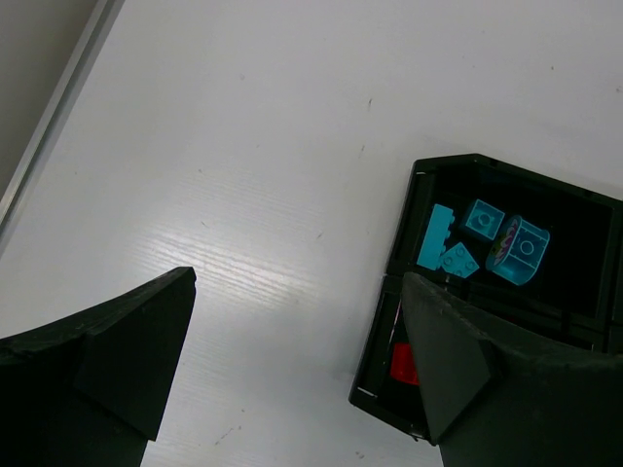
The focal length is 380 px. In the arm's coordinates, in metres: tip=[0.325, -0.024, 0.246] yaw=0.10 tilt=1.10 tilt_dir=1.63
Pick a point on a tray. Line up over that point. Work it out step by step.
Tray: pixel (394, 282)
Going straight down, the gripper lands at: (284, 304)
Gap right in the image ≈ 0.099 m
Gap up in the image ≈ 0.019 m
Image right, in the arm's axes = (cos(yaw), sin(yaw)) = (cos(0.10), sin(0.10)) = (0.995, 0.100)
Image up, in the arm's axes = (-sin(yaw), cos(yaw)) = (-0.100, 0.995)
Move = gap right × image right + gap up × image up = 0.099 × (0.995, 0.100) + 0.019 × (-0.100, 0.995) = (0.097, 0.029) m
Goal = tip + move = (0.325, -0.024) + (0.097, 0.029) = (0.422, 0.005) m
Length of the move = √(0.097² + 0.029²) = 0.101 m
Lined up already (within 0.02 m)? 0.101 ≥ 0.02, so no
